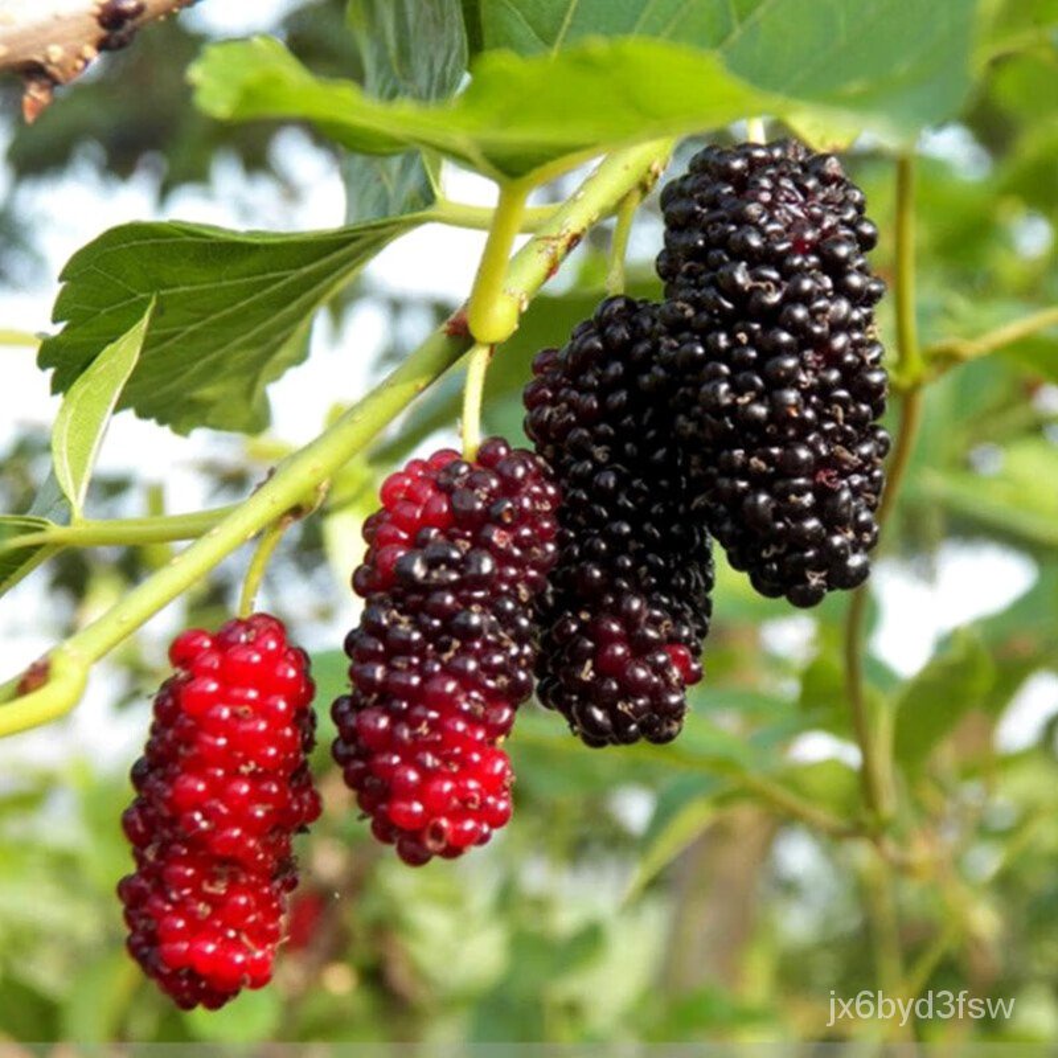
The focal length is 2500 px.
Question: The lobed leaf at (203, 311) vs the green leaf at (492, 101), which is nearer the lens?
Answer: The green leaf is closer.

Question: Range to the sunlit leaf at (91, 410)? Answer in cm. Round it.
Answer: About 19 centimeters.

